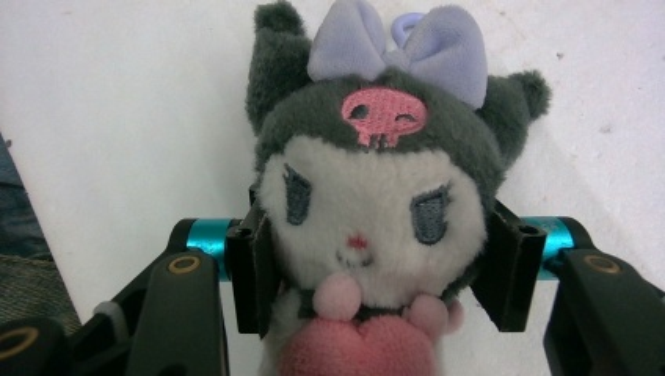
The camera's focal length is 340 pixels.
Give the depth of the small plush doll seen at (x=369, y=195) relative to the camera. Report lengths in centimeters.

The camera sees the small plush doll seen at (x=369, y=195) at a depth of 6.1 centimeters.

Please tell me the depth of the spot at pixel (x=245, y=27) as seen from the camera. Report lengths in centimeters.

From where the picture was taken, the spot at pixel (x=245, y=27) is about 13.8 centimeters away.

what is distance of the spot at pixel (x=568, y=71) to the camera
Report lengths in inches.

From the lens, the spot at pixel (x=568, y=71) is about 5.0 inches away.

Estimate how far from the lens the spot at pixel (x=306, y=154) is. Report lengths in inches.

The camera sees the spot at pixel (x=306, y=154) at a depth of 2.5 inches.

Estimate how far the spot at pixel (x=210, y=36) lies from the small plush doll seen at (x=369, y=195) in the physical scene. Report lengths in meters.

A straight line from the small plush doll seen at (x=369, y=195) to the spot at pixel (x=210, y=36) would be 0.115 meters long.

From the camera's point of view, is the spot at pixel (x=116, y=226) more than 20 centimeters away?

no

